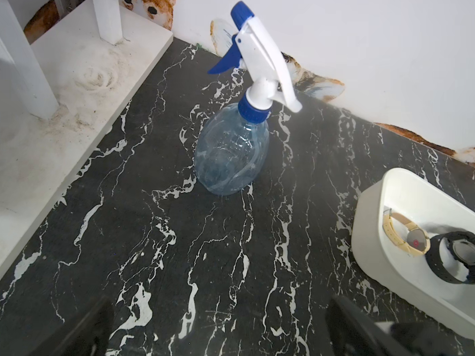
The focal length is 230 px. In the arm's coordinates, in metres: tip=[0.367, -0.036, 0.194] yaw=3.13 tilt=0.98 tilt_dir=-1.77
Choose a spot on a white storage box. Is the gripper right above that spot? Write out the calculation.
White storage box: at (366, 227)
Spot straight below the gripper: (177, 307)
Gap right in the image ≈ 0.241 m
Gap up in the image ≈ 0.087 m
Image right, in the arm's axes = (cos(yaw), sin(yaw)) = (cos(3.13), sin(3.13)) = (-1.000, 0.012)
Image up, in the arm's axes = (-sin(yaw), cos(yaw)) = (-0.012, -1.000)
Move = gap right × image right + gap up × image up = 0.241 × (-1.000, 0.012) + 0.087 × (-0.012, -1.000) = (-0.242, -0.084) m
Target = tip + move = (0.367, -0.036) + (-0.242, -0.084) = (0.125, -0.120) m
Distance to move = √((-0.242)² + (-0.084)²) = 0.256 m
Lined up (within 0.02 m)? 0.256 ≥ 0.02, so no
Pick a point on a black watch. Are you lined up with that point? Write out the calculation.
Black watch: at (459, 257)
Spot straight below the gripper: (177, 307)
Gap right in the image ≈ 0.396 m
Gap up in the image ≈ 0.056 m
Image right, in the arm's axes = (cos(yaw), sin(yaw)) = (cos(3.13), sin(3.13)) = (-1.000, 0.012)
Image up, in the arm's axes = (-sin(yaw), cos(yaw)) = (-0.012, -1.000)
Move = gap right × image right + gap up × image up = 0.396 × (-1.000, 0.012) + 0.056 × (-0.012, -1.000) = (-0.397, -0.051) m
Target = tip + move = (0.367, -0.036) + (-0.397, -0.051) = (-0.030, -0.087) m
Distance to move = √((-0.397)² + (-0.051)²) = 0.400 m
Lined up (within 0.02 m)? 0.400 ≥ 0.02, so no
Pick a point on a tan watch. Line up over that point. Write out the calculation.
Tan watch: at (402, 234)
Spot straight below the gripper: (177, 307)
Gap right in the image ≈ 0.346 m
Gap up in the image ≈ 0.093 m
Image right, in the arm's axes = (cos(yaw), sin(yaw)) = (cos(3.13), sin(3.13)) = (-1.000, 0.012)
Image up, in the arm's axes = (-sin(yaw), cos(yaw)) = (-0.012, -1.000)
Move = gap right × image right + gap up × image up = 0.346 × (-1.000, 0.012) + 0.093 × (-0.012, -1.000) = (-0.347, -0.089) m
Target = tip + move = (0.367, -0.036) + (-0.347, -0.089) = (0.020, -0.125) m
Distance to move = √((-0.347)² + (-0.089)²) = 0.358 m
Lined up before the move (within 0.02 m)? 0.358 ≥ 0.02, so no
